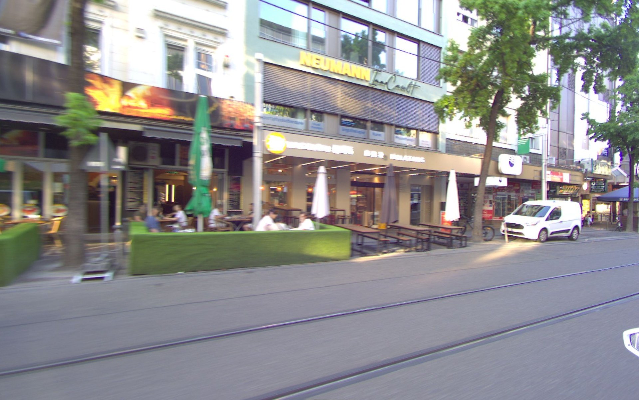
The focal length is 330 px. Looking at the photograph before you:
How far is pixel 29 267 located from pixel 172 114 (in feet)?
16.9

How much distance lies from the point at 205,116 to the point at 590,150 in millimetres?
32409

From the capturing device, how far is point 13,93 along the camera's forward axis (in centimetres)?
812

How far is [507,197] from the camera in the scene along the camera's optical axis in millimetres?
22531

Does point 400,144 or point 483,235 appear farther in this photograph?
point 400,144

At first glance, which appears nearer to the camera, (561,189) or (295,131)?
(295,131)

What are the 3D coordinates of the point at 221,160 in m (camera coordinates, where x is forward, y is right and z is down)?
(12.73, -3.89, -1.57)

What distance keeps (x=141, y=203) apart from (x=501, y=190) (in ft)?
69.8

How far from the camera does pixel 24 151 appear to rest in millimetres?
10093

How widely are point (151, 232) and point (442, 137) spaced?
1638 centimetres

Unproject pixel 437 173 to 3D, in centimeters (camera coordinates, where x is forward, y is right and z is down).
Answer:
(1869, 658, -160)

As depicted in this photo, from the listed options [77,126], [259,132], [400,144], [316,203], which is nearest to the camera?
[77,126]

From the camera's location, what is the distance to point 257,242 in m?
8.02

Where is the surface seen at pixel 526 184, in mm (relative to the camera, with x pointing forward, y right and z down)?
(23477, 14656, -1251)

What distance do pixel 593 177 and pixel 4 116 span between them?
32874mm

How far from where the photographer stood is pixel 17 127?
32.9 feet

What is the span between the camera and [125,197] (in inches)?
439

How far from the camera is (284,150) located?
37.7 ft

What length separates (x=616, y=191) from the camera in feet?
81.4

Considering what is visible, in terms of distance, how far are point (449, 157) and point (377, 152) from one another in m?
4.34

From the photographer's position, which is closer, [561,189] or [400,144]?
[400,144]

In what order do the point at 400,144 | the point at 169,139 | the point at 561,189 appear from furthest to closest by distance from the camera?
the point at 561,189
the point at 400,144
the point at 169,139

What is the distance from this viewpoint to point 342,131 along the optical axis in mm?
15624
